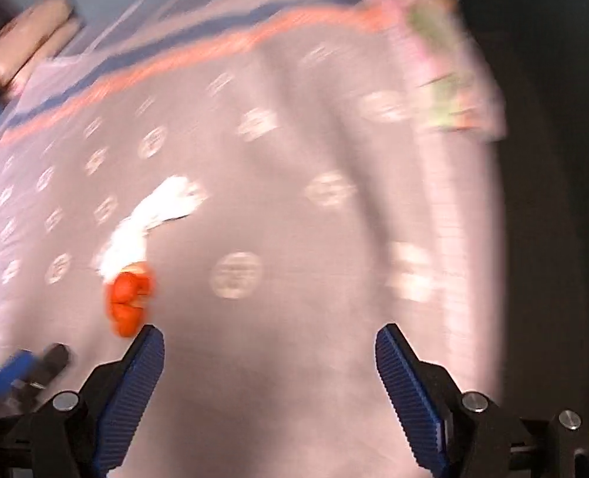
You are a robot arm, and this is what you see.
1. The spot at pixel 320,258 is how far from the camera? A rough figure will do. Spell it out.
thirty-one centimetres
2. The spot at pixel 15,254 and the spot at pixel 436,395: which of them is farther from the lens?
the spot at pixel 15,254
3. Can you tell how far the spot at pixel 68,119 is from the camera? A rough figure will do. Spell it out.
sixty-five centimetres
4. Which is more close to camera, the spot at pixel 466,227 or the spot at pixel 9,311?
the spot at pixel 466,227
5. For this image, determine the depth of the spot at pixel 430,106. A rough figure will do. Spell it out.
thirty-five centimetres
